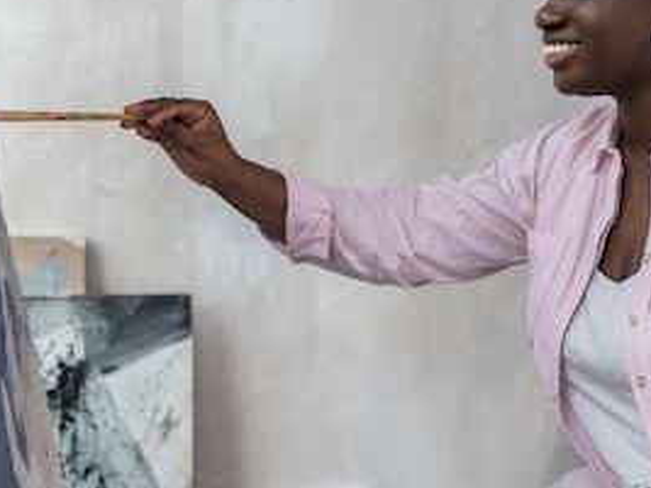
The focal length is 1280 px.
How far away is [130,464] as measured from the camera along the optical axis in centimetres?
200

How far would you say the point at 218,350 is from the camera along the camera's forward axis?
2.16 meters

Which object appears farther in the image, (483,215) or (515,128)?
(515,128)

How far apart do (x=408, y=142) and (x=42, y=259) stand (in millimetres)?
659

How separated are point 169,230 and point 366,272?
41cm

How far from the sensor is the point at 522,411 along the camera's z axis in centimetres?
235

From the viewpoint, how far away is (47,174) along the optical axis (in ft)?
6.64

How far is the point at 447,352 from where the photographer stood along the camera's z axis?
2.29 m

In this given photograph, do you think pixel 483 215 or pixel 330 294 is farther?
pixel 330 294

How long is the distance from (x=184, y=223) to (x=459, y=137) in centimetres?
52

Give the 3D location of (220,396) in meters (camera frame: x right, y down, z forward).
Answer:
(-0.18, 0.26, 2.17)

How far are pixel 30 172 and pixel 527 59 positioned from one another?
0.89m

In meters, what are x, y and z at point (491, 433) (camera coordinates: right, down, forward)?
(0.30, 0.35, 2.34)

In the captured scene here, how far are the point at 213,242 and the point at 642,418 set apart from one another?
32.5 inches

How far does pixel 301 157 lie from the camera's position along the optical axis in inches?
85.0

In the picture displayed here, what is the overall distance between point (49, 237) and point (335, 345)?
0.53 m

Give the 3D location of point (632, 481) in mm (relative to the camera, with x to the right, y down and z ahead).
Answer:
(391, 303, 1624)

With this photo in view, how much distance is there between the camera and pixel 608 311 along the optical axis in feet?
5.30

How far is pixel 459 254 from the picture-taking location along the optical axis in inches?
74.2

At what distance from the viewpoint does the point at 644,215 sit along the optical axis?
5.37 ft

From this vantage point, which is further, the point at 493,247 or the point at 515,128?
the point at 515,128
